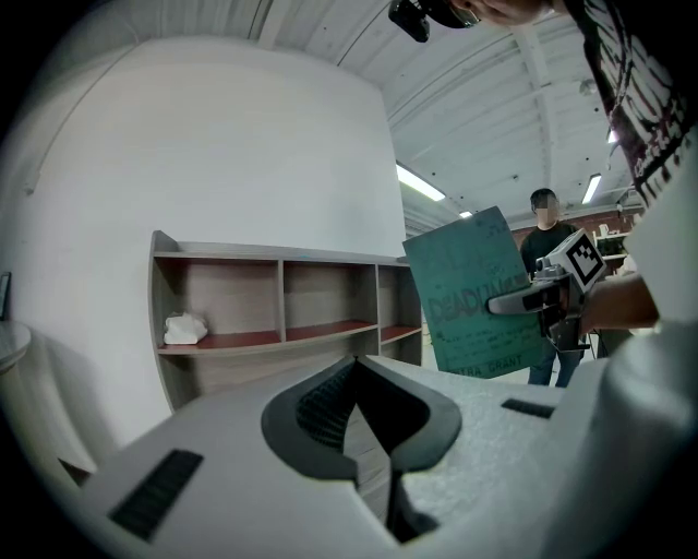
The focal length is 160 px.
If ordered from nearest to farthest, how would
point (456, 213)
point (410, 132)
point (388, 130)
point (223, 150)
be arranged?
point (223, 150) → point (388, 130) → point (410, 132) → point (456, 213)

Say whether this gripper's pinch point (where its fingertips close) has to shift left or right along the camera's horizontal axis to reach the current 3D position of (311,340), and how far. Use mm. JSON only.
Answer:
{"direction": "left", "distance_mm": 118}

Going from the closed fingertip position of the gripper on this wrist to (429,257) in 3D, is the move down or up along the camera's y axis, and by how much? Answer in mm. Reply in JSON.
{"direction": "up", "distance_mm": 85}

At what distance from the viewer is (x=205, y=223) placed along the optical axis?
0.384 meters

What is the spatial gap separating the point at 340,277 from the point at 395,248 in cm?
35.4

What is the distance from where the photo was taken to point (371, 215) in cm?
73.8

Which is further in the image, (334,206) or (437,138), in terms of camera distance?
(437,138)

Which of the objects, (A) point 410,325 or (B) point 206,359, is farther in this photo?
(A) point 410,325

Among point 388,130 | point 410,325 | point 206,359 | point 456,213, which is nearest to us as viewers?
point 206,359

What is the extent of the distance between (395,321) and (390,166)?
0.884m

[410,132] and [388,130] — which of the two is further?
[410,132]

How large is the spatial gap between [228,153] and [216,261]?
0.408 metres

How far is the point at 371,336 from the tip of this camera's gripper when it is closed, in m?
0.485

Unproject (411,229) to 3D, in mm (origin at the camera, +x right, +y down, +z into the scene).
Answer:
(1707, -1359, 4472)

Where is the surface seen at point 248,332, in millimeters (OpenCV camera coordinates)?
(-313, 167, 434)

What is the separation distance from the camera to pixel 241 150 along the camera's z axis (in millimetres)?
437

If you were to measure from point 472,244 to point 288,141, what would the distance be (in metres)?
0.742

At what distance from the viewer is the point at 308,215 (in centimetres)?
56.9

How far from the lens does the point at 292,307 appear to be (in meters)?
0.519

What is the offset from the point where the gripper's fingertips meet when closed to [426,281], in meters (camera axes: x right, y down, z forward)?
(0.111, -0.047, 0.139)

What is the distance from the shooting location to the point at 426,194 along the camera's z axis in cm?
213.9

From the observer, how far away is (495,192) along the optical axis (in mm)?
2462

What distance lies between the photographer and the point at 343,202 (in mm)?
657

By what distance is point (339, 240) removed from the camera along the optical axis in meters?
0.635

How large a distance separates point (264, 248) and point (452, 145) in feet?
8.202

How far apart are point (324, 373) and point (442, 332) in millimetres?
222

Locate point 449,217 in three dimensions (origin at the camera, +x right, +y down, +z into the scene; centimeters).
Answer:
(256.2, -155.9, 381.6)
